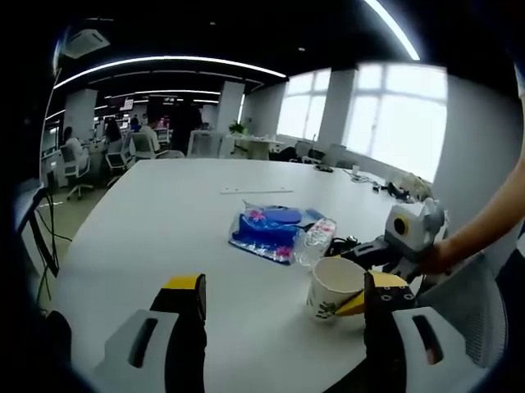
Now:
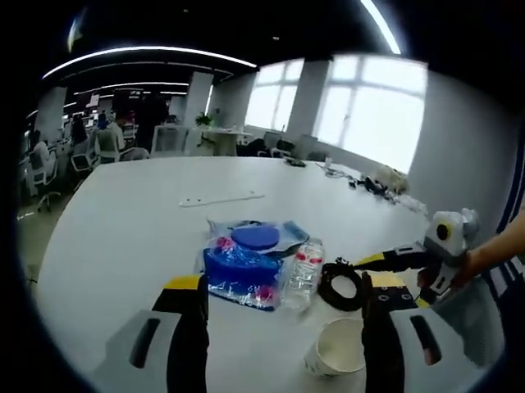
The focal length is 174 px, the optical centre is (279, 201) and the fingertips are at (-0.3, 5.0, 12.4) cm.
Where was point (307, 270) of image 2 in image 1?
[320, 235]
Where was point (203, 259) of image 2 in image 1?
[238, 221]
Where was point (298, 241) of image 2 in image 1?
[316, 221]
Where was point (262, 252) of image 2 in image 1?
[285, 224]
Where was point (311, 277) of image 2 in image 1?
[322, 239]
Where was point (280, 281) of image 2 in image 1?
[297, 242]
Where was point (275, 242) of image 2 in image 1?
[297, 221]
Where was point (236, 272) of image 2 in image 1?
[263, 233]
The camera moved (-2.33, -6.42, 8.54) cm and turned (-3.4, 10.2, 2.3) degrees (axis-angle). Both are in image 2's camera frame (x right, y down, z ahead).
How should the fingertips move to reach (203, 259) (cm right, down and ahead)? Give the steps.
Same point in image 1: (238, 221)
Lens distortion: too large to triangulate
Depth by eye ≈ 24.5 cm
Right of the camera ≈ -12.2 cm
Down from the camera ≈ 9.0 cm
From the fingertips = (right, down, depth) - fingertips = (-12.2, 9.0, 24.5) - (-0.3, 5.0, 12.4) = (-11.9, 4.0, 12.1) cm
Between the fingers? no
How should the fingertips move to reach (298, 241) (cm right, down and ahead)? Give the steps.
Same point in image 1: (316, 221)
Lens distortion: small
Corrected for the turn = (316, 221) rotated by (3.4, -10.2, -2.3) degrees = (285, 209)
Shift in y = 209 - 241 = -32 px
Pixels from centre = 209 - 201 = 8 px
Depth = (focal length × move down - pixels from centre × move ahead) / shift = (174 × (-6.42) - 8 × 8.54) / (-32) = (-1117.08 - 68.32) / (-32) = -1185.4 / (-32) = 37.0 cm
Right of the camera ≈ 4.0 cm
Down from the camera ≈ 8.7 cm
From the fingertips = (right, down, depth) - fingertips = (4.0, 8.7, 37.0) - (-0.3, 5.0, 12.4) = (4.3, 3.7, 24.6) cm
Between the fingers? no
